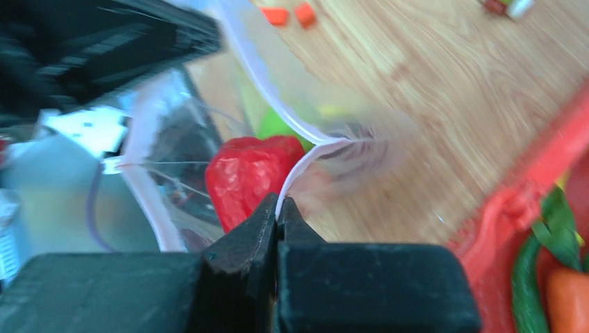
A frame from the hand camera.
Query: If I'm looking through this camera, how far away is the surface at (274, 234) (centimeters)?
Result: 9.7 cm
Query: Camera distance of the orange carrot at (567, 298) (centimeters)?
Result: 28.9 cm
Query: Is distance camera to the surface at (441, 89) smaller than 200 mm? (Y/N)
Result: N
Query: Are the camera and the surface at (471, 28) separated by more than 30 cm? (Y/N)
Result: Y
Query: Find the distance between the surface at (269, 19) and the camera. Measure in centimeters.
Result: 48.8 cm
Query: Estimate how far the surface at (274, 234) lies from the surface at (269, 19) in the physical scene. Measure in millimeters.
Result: 472 mm
